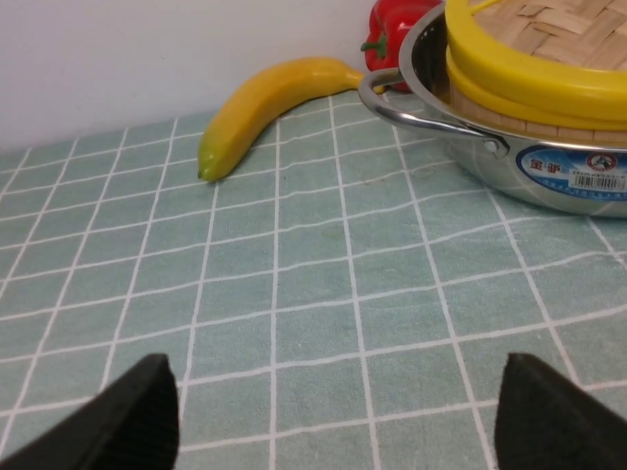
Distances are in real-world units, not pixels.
Measure the point at <525, 361> to the point at <358, 264>, straight line.
Close to 24.7 cm.
For this image, determine the depth of the point at <436, 20>.
It's about 39.9 cm away.
Is the distance from the camera to the point at <480, 221> greater than the distance to the point at <525, 361>? True or false?
true
Where along the depth axis is the point at <358, 264>, counting from the camera?
Roughly 35.5 cm from the viewpoint.
What's the spatial distance between the point at <183, 222> and the point at <424, 81>?
About 18.7 cm apart.
Which is the more faraway one, the point at <183, 222> or the point at <595, 208>?
The point at <183, 222>.
Please report the distance between the lens and the point at <424, 81>.
It's roughly 37.7 cm from the lens.
